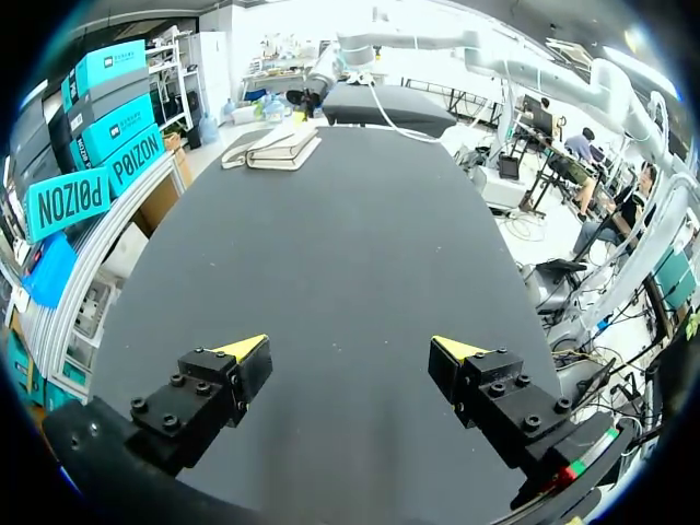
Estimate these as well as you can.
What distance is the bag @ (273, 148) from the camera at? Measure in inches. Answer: about 18.5in
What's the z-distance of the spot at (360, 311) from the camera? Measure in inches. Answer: about 10.7in
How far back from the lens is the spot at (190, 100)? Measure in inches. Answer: about 91.9in
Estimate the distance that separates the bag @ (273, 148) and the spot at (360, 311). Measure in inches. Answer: about 16.5in
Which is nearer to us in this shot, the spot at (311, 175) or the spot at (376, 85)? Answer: the spot at (311, 175)
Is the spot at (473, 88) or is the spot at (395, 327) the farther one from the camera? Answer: the spot at (473, 88)
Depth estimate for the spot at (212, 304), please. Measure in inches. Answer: about 10.4in
